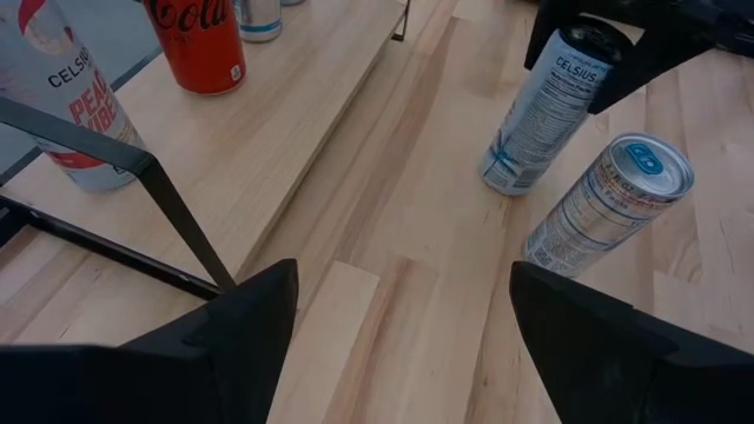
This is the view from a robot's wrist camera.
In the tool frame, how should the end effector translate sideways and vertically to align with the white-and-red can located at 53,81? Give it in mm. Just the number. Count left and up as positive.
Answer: [197, 54]
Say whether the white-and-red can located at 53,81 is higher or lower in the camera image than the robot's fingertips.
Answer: higher
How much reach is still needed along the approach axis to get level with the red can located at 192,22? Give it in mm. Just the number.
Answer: 230
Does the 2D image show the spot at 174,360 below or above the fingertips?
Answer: below
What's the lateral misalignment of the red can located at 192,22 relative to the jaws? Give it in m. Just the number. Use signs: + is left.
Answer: 0.156
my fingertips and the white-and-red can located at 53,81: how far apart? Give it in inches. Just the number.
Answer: 9.5
